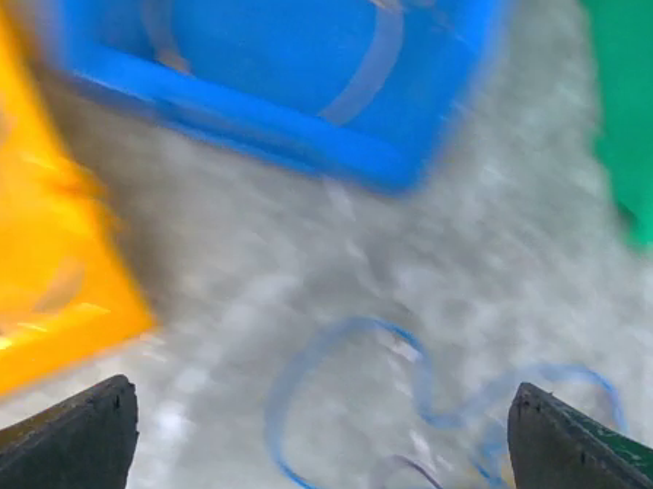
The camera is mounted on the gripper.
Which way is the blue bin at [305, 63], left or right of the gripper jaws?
Left!
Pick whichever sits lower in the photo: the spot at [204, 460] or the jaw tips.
The spot at [204, 460].
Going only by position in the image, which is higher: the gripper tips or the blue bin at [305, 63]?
The blue bin at [305, 63].
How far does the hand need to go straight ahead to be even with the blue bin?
21.4 centimeters forward.
